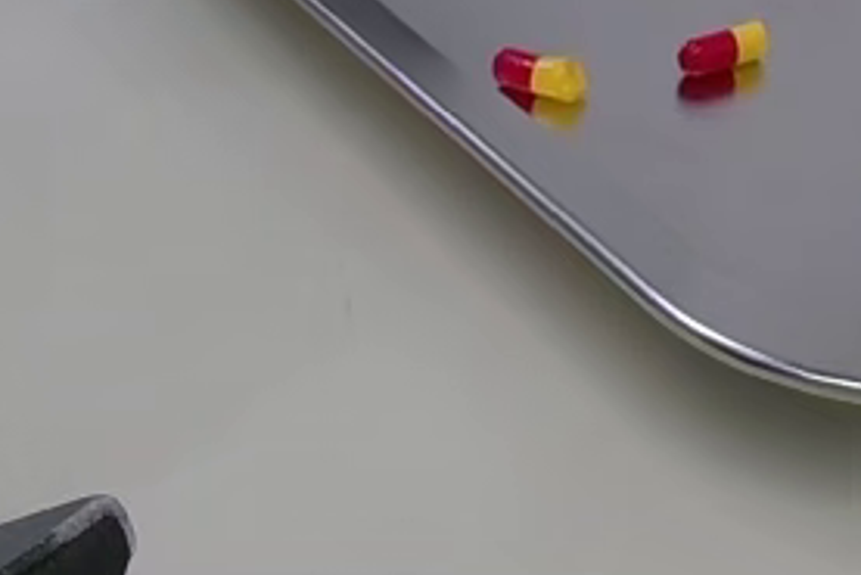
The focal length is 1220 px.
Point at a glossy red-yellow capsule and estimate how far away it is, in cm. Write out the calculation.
Location: (735, 48)
Opposite edges: (679, 64), (765, 37)
Size in the image = √((765 - 679)² + (64 - 37)²) = 90 px
Real size ≈ 1.8 cm
Distance = focal length · real size / size in the image = 1220 · 1.8 / 90 = 24.4 cm
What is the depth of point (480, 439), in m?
0.185
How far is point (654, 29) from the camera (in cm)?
25.2
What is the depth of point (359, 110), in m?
0.247
